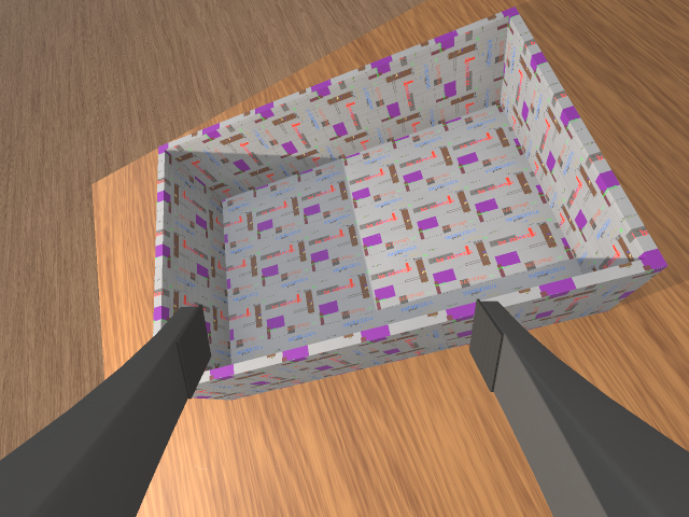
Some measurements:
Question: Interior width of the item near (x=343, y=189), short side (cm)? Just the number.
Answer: 19.8

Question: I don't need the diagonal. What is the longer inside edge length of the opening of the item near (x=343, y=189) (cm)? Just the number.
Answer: 29.3

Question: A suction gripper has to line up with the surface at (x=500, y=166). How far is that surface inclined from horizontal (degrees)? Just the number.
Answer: 0

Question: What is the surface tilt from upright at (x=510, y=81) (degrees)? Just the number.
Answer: 0

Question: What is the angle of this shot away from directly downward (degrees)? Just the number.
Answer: 27

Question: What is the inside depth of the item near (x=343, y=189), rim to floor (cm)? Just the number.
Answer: 8.8

